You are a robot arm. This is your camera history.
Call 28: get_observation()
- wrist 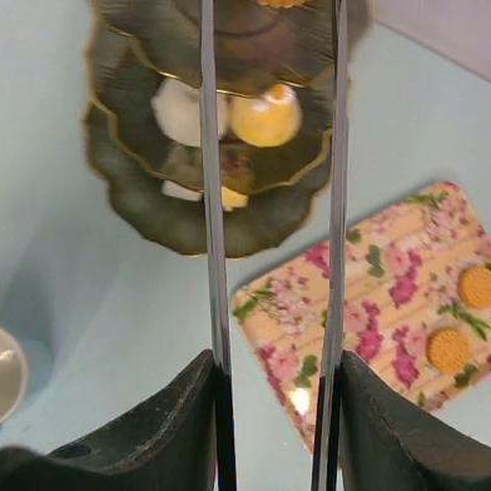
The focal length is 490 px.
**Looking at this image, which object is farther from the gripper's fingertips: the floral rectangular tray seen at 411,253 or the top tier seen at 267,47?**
The floral rectangular tray

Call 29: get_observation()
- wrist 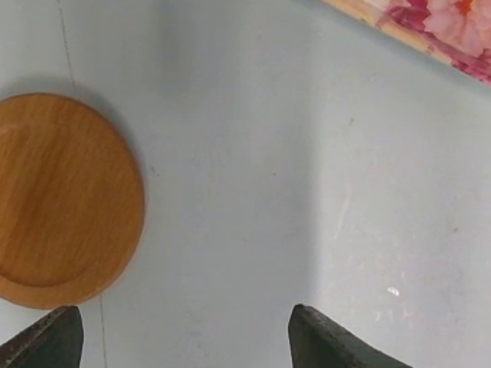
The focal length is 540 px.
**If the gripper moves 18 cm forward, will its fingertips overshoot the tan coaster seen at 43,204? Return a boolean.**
True

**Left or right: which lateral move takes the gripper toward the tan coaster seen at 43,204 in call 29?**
Left

